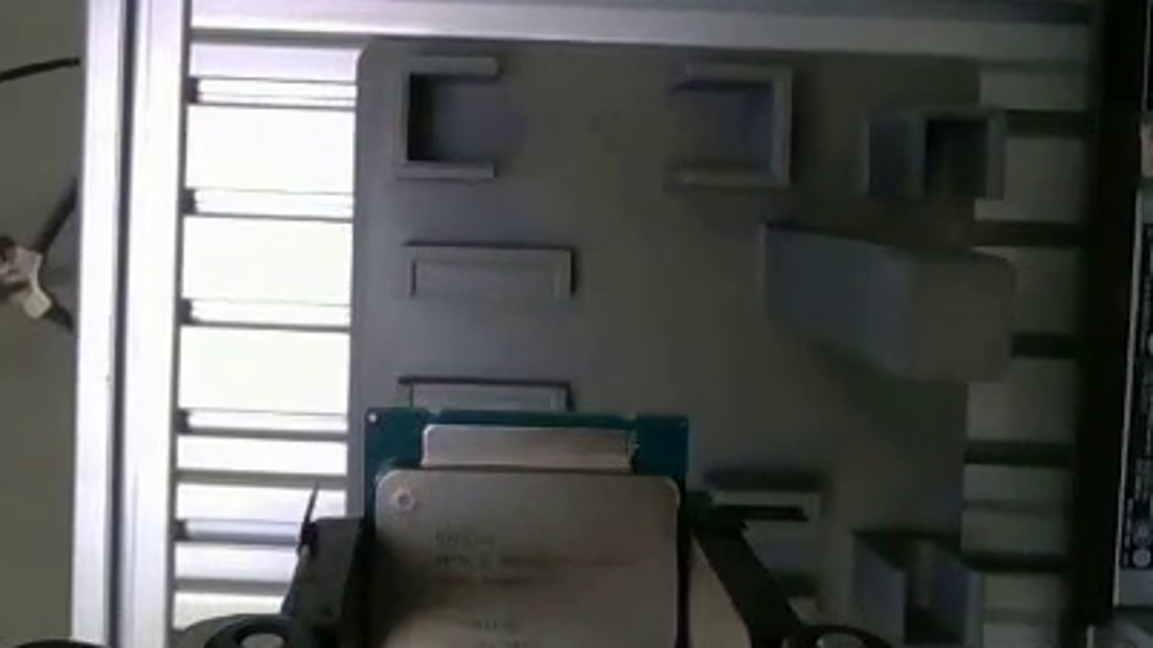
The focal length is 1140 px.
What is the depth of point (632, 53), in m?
0.395
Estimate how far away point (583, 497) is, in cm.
15.6
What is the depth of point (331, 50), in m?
0.401
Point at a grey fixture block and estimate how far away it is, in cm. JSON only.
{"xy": [922, 313], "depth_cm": 25.8}
